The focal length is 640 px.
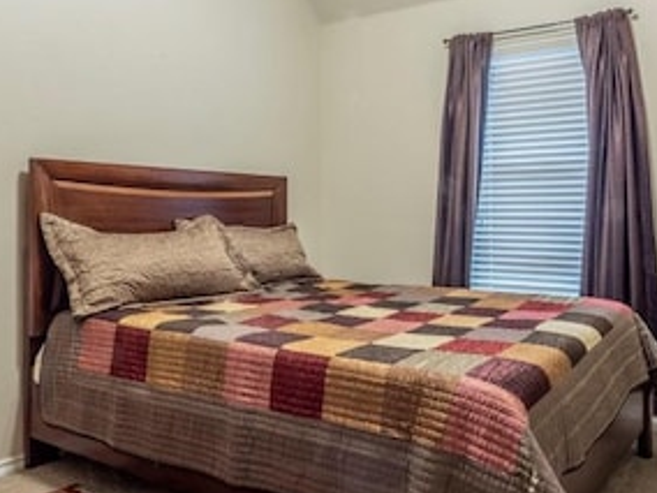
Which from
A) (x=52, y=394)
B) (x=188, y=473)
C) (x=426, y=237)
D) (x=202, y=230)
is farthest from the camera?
(x=426, y=237)

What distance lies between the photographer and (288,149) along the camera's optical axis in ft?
14.3

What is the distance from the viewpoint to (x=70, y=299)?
2.72 meters

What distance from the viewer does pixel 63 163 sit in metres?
2.89

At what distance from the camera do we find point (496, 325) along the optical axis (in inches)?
94.4

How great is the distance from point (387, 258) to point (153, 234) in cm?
178

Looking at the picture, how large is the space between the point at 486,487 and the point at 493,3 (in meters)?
3.15

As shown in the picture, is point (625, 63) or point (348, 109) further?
point (348, 109)

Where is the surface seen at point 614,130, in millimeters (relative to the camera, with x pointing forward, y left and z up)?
(3337, -1528, 624)

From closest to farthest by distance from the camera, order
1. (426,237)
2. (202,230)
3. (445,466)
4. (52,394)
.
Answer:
1. (445,466)
2. (52,394)
3. (202,230)
4. (426,237)

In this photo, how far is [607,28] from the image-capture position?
337 centimetres

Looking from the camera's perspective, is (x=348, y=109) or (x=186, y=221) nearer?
(x=186, y=221)

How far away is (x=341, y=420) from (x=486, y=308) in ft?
3.75

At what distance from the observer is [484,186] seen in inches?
155

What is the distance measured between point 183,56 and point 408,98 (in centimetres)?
149

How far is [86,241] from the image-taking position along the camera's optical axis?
278 cm

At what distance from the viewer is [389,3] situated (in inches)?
166

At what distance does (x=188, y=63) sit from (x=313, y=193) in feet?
4.51

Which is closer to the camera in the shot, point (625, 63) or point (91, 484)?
point (91, 484)

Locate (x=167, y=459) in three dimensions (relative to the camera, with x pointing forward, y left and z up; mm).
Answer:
(2265, 537, -709)

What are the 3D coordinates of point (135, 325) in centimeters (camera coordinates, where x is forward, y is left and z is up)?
(243, 71, -28)

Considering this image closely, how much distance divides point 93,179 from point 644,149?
2774mm

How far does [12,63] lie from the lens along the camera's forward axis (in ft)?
9.12
